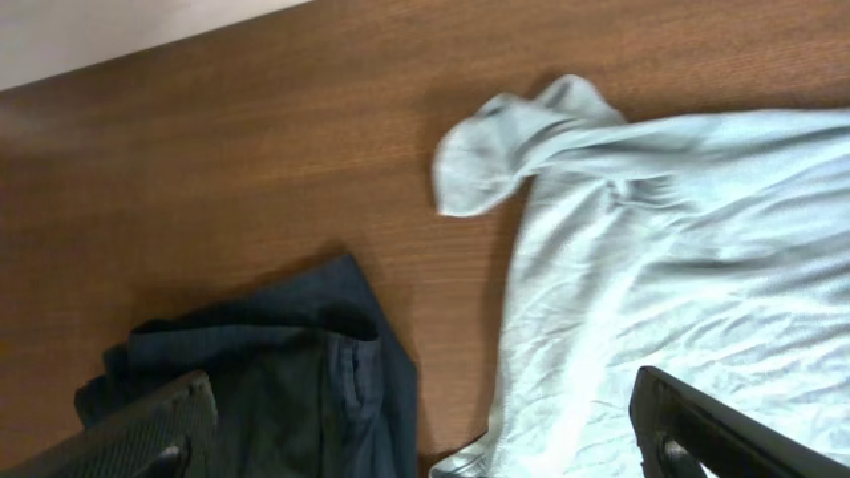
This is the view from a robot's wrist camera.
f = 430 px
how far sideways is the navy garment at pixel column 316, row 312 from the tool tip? Left 3 inches.
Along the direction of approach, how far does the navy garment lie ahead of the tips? 8 inches.
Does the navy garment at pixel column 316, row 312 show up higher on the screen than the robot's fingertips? Yes.
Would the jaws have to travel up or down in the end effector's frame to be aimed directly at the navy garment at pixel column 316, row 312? Down.
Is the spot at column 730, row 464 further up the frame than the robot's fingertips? No.
